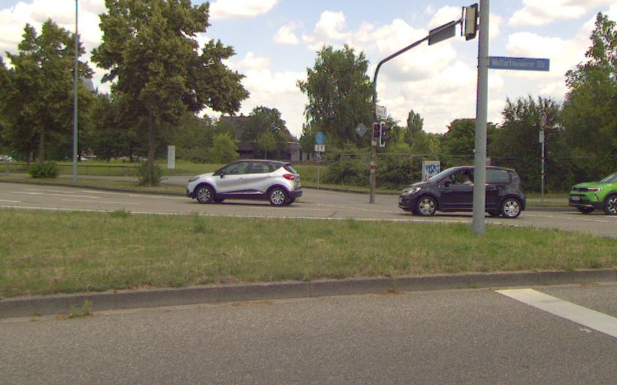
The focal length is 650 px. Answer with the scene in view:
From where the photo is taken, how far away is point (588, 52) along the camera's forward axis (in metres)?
30.0

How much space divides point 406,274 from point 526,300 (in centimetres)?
135

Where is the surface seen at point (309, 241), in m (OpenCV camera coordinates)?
(0.00, 0.63, 8.67)

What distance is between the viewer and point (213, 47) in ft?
105

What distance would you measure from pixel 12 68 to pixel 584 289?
35.8 meters

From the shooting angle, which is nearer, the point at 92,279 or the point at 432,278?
the point at 92,279

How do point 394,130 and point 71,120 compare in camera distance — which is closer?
point 71,120

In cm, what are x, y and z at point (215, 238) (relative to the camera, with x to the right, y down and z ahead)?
(-127, 60, 878)

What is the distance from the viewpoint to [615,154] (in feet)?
103

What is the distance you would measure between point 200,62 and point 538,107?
1587 centimetres

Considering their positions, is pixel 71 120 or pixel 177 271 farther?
pixel 71 120

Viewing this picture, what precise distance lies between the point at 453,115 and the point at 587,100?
721cm

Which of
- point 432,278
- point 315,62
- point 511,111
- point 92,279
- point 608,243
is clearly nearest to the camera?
point 92,279

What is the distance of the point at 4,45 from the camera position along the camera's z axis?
3738 cm

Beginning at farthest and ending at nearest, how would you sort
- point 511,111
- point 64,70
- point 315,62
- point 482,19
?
point 315,62 → point 64,70 → point 511,111 → point 482,19

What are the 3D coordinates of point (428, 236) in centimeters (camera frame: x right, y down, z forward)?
(167, 60, 912)

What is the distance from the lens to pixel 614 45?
112ft

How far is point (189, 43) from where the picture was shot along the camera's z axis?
3112cm

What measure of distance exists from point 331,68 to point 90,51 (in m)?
28.8

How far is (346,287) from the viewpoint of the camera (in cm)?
697

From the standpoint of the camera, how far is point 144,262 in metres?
6.80

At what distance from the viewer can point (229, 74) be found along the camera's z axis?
31552 millimetres

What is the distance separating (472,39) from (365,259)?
486 centimetres
